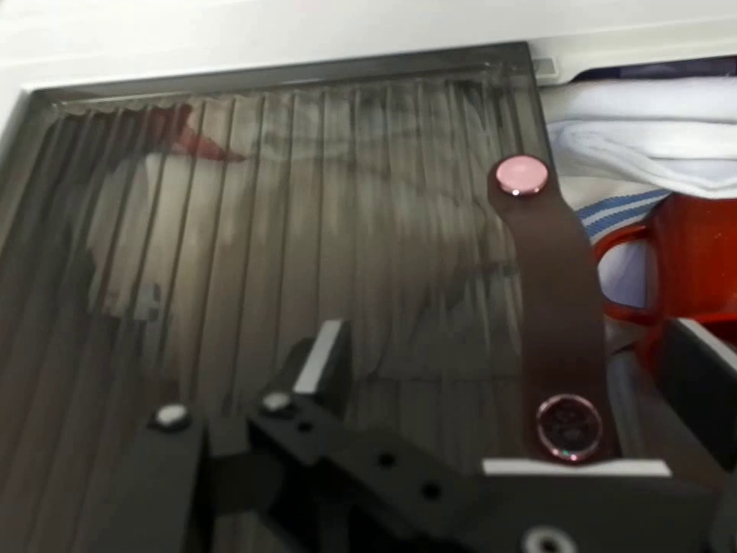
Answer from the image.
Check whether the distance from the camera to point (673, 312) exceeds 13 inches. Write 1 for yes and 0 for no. 0
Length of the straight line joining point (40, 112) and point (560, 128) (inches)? 8.4 inches
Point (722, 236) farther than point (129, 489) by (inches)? 5.7 inches
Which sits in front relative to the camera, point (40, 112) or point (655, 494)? point (655, 494)
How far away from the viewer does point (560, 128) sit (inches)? 9.0 inches
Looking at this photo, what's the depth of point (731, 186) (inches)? 8.5 inches
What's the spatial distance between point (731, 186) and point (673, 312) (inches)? 2.4 inches
